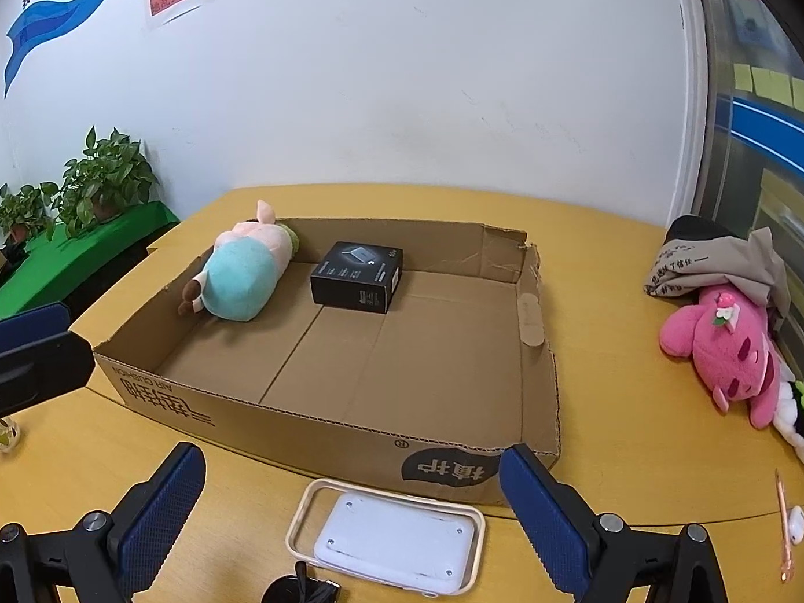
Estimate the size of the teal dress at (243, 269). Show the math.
Real span ≈ 10.9 cm
Edges: (219, 317), (258, 240)
Span in pixels = √((258 - 219)² + (317 - 240)²) = 86 px
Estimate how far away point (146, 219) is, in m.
1.079
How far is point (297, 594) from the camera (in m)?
0.207
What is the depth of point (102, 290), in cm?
107.0
